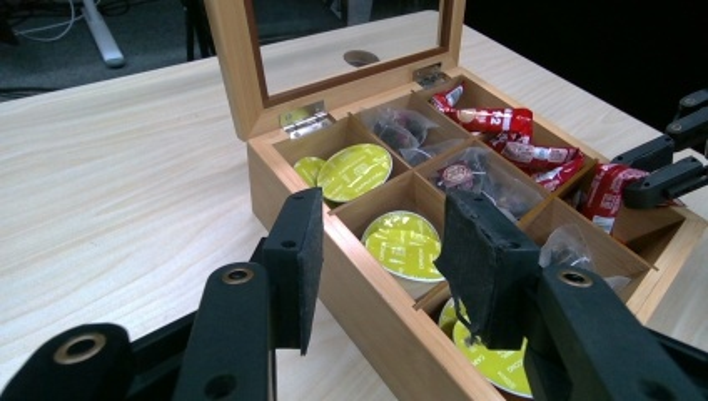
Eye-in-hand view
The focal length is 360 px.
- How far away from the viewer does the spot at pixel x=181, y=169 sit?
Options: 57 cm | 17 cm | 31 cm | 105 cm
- 31 cm
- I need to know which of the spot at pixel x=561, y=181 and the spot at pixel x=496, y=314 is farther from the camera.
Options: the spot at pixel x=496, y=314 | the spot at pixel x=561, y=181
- the spot at pixel x=561, y=181
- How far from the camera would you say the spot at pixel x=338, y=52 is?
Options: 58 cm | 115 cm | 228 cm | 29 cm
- 29 cm
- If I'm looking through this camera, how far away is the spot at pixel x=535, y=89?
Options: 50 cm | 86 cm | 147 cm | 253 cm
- 50 cm
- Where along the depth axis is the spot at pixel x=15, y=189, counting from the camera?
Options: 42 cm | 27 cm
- 27 cm
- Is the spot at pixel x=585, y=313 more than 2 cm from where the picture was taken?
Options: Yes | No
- Yes
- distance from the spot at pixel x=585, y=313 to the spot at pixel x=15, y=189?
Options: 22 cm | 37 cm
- 37 cm
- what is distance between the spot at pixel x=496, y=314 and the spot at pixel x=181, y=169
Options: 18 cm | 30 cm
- 30 cm
